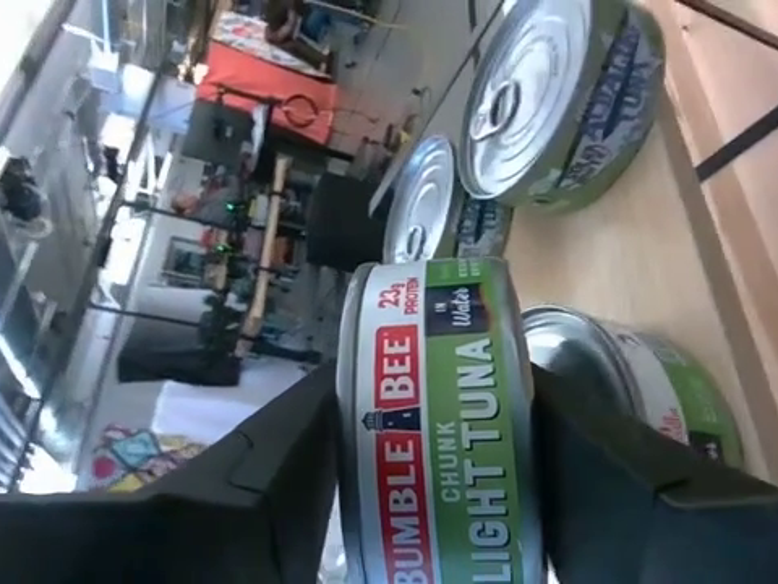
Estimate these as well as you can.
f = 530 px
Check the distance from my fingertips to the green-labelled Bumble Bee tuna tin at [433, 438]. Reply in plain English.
About 28 mm.

